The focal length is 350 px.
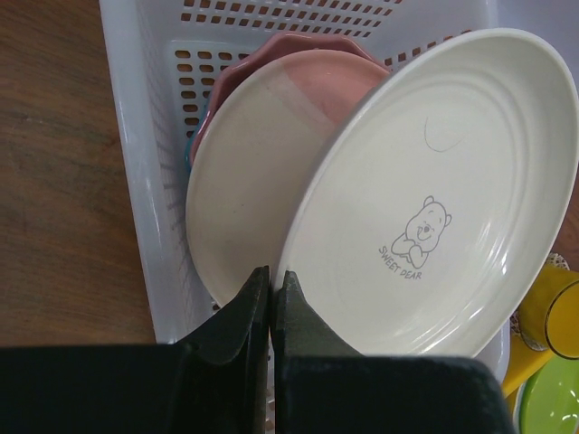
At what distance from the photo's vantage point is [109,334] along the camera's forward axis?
0.244 metres

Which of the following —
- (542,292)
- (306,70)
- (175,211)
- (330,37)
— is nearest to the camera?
(175,211)

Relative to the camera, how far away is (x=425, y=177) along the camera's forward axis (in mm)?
172

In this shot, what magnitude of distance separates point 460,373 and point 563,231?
0.630 m

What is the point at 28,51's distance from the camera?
214 millimetres

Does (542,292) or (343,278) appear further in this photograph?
(542,292)

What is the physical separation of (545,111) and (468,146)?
0.044 m

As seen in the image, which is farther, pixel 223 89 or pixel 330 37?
pixel 330 37

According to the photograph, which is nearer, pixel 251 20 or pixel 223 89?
pixel 223 89

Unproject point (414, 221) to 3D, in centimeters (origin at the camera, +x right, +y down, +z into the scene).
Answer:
(6.1, 0.1, 18.0)

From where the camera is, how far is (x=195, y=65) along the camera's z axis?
25.5 cm

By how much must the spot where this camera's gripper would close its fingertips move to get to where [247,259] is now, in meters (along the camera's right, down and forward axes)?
(-0.022, 0.000, 0.074)

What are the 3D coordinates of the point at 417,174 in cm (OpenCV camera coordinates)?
(5.8, -2.2, 16.8)

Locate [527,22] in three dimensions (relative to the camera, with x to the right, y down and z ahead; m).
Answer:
(0.283, -0.241, 0.425)

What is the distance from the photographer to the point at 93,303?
23.8cm

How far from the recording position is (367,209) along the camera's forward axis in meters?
0.160

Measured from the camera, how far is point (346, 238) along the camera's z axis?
6.28 inches

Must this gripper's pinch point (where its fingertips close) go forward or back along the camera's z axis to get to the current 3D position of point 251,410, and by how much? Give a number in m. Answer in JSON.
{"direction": "back", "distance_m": 0.081}

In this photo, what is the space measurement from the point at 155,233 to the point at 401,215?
0.380ft

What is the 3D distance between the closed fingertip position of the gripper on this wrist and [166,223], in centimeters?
5.7

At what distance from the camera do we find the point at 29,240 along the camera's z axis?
0.720ft

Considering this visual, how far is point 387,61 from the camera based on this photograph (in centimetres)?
31.8

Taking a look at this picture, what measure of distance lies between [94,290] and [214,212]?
0.351 feet

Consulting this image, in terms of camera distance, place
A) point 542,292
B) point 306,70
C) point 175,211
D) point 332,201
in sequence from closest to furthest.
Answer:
point 332,201
point 175,211
point 306,70
point 542,292

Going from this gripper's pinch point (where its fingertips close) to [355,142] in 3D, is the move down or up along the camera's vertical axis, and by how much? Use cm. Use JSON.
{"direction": "up", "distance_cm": 5.5}

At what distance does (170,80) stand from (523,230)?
0.830ft

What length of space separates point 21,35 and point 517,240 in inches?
12.89
